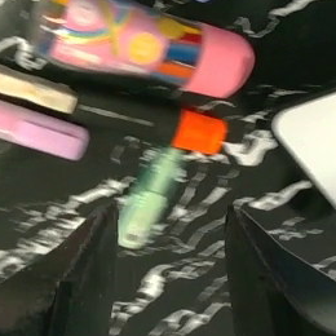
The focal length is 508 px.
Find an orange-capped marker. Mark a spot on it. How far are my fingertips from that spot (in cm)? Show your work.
Where the fingertips would meet: pixel (169, 218), depth ≈ 14.9 cm
Orange-capped marker: pixel (200, 132), depth ≈ 34.8 cm
Forward = object depth - fingertip depth = 34.8 - 14.9 = 19.9 cm
Right of the fingertips ≈ 1.9 cm
Down from the fingertips ≈ -3.3 cm
Straight-line distance = √(forward² + right² + down²) = √(19.9² + 1.9² + (-3.3)²) = 20.3 cm
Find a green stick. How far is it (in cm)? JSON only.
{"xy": [151, 199], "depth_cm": 36.5}
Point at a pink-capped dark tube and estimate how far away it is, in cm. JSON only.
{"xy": [145, 44], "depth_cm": 28.5}
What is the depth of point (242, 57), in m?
0.309
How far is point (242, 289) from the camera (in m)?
0.108
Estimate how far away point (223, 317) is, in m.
0.451
